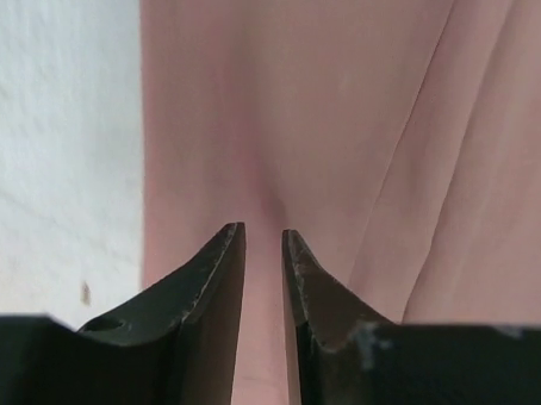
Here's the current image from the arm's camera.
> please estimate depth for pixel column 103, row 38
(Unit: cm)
14.9 cm.
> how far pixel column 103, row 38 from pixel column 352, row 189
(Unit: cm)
10.0 cm.
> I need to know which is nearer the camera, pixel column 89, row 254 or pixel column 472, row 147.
Pixel column 472, row 147.
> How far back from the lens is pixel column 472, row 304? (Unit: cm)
20.1 cm.
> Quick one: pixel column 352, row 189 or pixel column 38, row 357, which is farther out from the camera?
Pixel column 352, row 189.
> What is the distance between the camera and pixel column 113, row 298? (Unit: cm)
20.6 cm.
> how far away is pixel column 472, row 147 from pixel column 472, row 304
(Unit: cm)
7.5 cm.
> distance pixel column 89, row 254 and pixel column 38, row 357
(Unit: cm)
17.1 cm.
